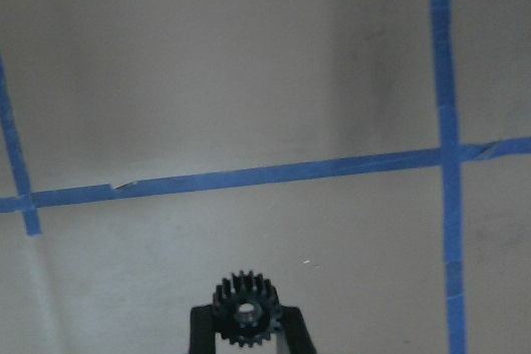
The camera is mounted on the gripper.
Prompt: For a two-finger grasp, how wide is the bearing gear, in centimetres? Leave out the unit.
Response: 2.2

